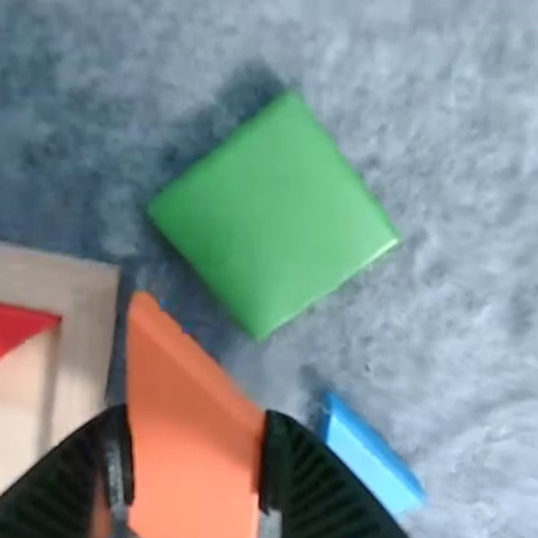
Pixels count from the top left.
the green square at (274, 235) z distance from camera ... 120 mm
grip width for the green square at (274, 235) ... 35 mm
